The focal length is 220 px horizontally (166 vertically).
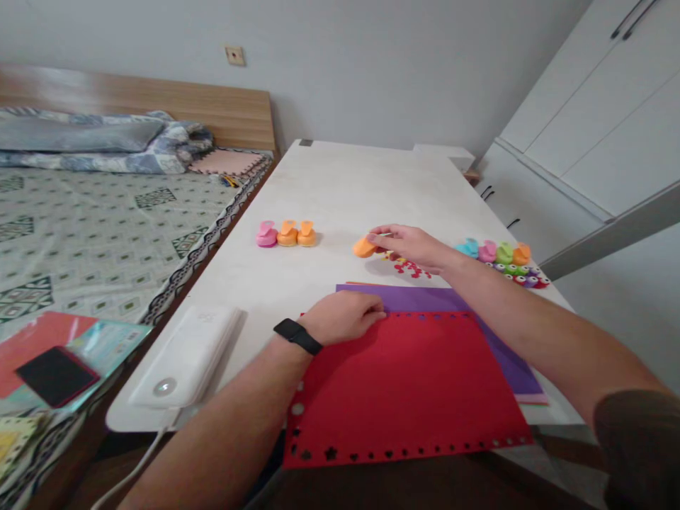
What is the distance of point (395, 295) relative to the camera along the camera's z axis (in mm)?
407

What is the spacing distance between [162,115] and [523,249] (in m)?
2.003

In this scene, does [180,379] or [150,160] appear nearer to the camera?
[180,379]

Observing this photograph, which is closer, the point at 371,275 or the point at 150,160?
the point at 371,275

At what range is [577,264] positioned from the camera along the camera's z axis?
3.079 ft

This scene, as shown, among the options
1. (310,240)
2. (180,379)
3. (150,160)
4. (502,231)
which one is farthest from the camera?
(150,160)

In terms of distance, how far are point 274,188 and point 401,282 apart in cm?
49.4

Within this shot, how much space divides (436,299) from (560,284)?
0.629 metres

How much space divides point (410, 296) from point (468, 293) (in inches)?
5.07

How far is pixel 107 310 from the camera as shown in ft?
2.301

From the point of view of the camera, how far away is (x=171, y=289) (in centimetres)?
74.1

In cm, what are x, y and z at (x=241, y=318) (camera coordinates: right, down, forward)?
(-15.1, 13.1, 35.9)

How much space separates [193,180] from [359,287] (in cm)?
125.7

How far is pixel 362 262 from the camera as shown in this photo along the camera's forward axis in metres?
0.462

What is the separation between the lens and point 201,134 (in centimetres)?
142.2

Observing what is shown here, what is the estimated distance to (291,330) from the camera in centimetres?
26.7

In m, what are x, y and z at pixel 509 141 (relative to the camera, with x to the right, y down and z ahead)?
(1.040, -0.921, 1.247)

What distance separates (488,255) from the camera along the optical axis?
0.463m

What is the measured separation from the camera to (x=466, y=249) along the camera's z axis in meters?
0.468

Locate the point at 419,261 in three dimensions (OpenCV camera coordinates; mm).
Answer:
(114, 11, 304)

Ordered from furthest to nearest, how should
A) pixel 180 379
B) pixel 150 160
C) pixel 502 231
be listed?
pixel 150 160 > pixel 502 231 > pixel 180 379

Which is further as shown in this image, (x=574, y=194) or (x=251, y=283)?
(x=574, y=194)

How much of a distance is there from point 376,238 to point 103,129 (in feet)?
5.832
